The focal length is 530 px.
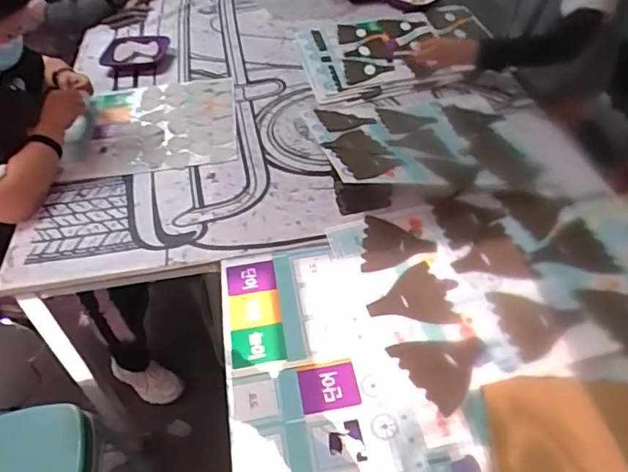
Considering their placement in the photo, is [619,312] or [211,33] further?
[211,33]

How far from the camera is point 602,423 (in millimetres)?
708

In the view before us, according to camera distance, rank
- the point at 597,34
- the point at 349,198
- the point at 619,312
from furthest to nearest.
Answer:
the point at 597,34 > the point at 349,198 > the point at 619,312

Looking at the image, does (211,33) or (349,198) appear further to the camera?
(211,33)

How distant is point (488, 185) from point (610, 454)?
56.5 cm

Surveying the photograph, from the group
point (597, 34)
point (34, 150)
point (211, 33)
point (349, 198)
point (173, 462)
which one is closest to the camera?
point (349, 198)

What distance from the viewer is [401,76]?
1481mm

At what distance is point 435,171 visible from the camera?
1.113 meters

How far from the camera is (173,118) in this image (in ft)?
4.749

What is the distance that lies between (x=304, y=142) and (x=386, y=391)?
0.698 metres

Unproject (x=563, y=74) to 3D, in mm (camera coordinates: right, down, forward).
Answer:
(696, -451, 1487)

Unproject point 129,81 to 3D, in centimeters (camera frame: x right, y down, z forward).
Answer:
(-56.8, -47.3, 163.6)

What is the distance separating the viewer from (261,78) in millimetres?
1597

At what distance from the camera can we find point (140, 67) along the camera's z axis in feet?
5.521

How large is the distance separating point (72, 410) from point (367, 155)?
2.728 ft

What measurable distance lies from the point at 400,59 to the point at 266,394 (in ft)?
3.609

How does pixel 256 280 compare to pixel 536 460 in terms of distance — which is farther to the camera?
pixel 256 280

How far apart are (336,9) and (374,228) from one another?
1.246 m

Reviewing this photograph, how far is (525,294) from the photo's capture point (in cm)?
88.9

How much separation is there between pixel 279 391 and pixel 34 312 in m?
0.582

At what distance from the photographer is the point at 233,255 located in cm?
100.2

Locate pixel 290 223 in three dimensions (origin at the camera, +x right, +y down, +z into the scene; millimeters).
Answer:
(-48, -26, 1067)

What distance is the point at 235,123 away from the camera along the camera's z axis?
140.4 centimetres
